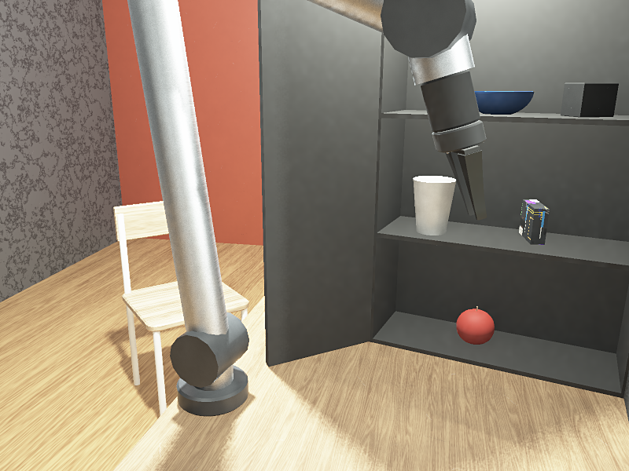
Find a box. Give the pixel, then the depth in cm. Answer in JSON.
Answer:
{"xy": [589, 100], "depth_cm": 90.9}

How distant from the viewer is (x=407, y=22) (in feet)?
1.964

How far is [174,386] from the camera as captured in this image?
8.025 feet

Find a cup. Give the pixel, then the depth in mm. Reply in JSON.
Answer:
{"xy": [432, 203], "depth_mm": 1044}

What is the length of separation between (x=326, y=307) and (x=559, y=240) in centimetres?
48.0

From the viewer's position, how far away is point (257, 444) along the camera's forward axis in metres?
0.826

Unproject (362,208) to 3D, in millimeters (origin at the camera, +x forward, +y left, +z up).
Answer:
(1059, -97, 55)

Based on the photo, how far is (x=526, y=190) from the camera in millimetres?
1092

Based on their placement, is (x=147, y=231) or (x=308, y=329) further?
(x=147, y=231)

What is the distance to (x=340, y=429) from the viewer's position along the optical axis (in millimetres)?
865

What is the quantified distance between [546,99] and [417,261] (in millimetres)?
440

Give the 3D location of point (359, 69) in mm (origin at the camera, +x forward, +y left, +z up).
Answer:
(978, -84, 309)

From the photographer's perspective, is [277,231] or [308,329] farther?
[308,329]

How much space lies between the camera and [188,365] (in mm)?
886

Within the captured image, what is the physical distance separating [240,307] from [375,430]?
1417mm

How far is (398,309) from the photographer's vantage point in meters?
1.290

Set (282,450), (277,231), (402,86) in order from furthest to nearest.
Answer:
(402,86) → (277,231) → (282,450)

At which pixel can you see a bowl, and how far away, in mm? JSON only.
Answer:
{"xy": [502, 101], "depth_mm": 952}

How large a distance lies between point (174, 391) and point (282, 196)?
1.741 m

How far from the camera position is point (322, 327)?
1.087 metres
